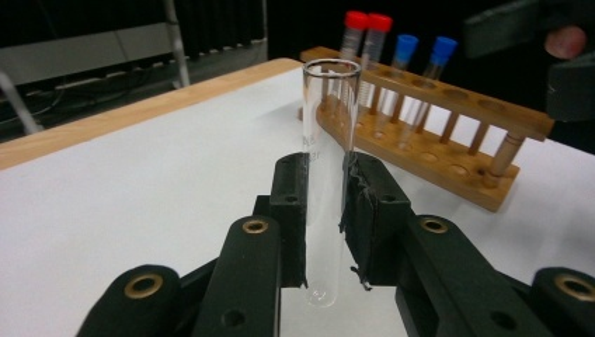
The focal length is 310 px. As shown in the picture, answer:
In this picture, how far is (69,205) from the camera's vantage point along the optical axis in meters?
0.26

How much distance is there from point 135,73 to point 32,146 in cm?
188.7

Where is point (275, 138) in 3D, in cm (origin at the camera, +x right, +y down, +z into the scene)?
(-2.6, -3.6, 35.8)

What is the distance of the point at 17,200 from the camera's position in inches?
10.51

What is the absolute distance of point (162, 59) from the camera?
2.06 meters

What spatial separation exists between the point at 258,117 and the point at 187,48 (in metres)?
2.06

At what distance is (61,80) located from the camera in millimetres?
1714

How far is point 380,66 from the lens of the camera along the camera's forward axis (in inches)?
12.36

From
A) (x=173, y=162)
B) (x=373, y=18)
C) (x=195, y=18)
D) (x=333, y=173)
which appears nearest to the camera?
(x=333, y=173)

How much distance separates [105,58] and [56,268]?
1.58 metres

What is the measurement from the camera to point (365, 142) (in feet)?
1.11

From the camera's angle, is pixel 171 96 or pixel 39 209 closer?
pixel 39 209

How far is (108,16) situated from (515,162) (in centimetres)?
193.6

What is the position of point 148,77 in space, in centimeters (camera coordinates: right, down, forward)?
(-96.5, -58.9, 195.3)

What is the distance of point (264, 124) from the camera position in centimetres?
38.1

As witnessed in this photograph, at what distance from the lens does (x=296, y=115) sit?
15.79 inches

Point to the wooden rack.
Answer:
[449,111]

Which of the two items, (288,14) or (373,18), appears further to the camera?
(288,14)
